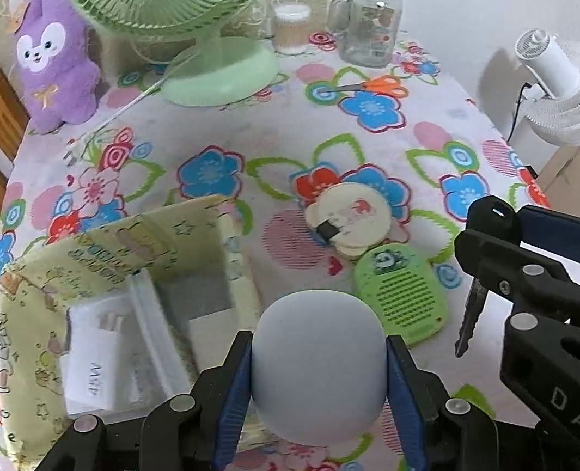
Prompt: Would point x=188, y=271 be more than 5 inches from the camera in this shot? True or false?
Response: True.

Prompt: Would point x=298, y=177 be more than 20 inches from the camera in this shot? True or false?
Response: False.

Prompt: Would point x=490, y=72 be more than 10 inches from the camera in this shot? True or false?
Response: True.

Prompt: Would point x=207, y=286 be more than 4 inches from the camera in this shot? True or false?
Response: True.

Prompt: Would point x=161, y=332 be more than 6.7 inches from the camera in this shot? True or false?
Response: True.

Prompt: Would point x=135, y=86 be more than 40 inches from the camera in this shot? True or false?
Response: False.

